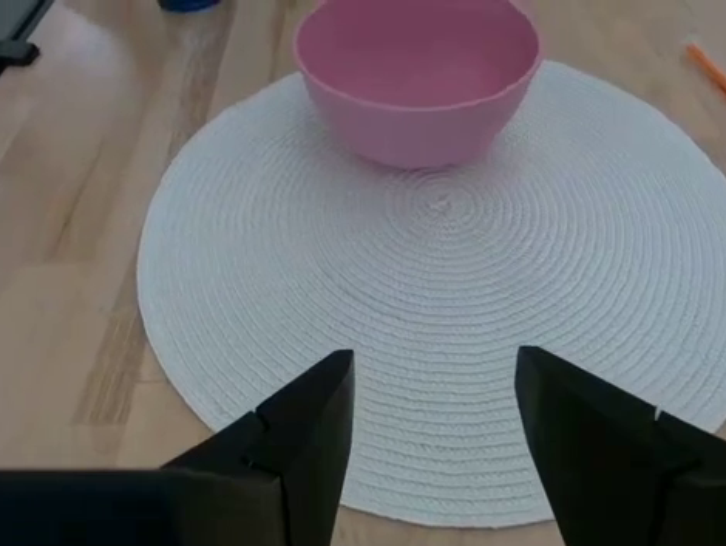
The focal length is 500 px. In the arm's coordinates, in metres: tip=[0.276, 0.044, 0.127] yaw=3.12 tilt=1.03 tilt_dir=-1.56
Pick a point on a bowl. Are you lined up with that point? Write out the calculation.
Bowl: pixel (419, 67)
Spot straight below the gripper: (428, 514)
Gap right in the image ≈ 0.009 m
Gap up in the image ≈ 0.296 m
Image right, in the arm's axes = (cos(yaw), sin(yaw)) = (cos(3.12), sin(3.12)) = (-1.000, 0.022)
Image up, in the arm's axes = (-sin(yaw), cos(yaw)) = (-0.022, -1.000)
Move = gap right × image right + gap up × image up = 0.009 × (-1.000, 0.022) + 0.296 × (-0.022, -1.000) = (-0.016, -0.296) m
Target = tip + move = (0.276, 0.044) + (-0.016, -0.296) = (0.260, -0.252) m
Distance to move = √((-0.016)² + (-0.296)²) = 0.296 m
Lined up (within 0.02 m)? 0.296 ≥ 0.02, so no
